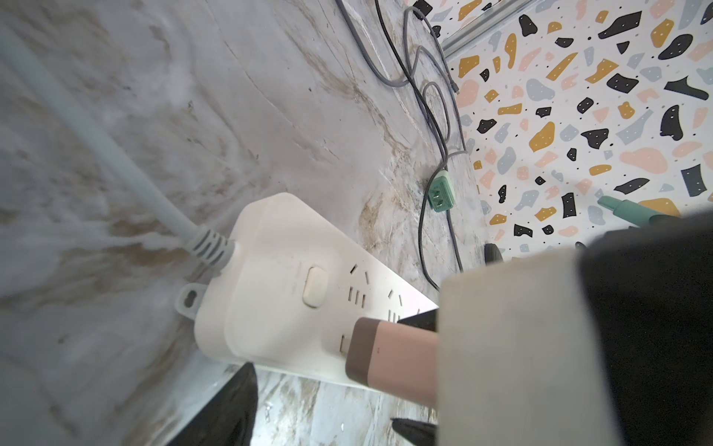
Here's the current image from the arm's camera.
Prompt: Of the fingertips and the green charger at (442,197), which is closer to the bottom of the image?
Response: the fingertips

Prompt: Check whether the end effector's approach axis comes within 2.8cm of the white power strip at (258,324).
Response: nope

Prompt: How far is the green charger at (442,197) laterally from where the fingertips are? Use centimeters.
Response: right: 11.7cm

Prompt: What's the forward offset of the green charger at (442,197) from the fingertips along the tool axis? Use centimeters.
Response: ~24.8cm

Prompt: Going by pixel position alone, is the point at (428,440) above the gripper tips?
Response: nope

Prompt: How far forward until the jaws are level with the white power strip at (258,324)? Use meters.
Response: ~0.006m

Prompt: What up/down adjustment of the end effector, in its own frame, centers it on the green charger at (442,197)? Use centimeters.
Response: down: 2.2cm

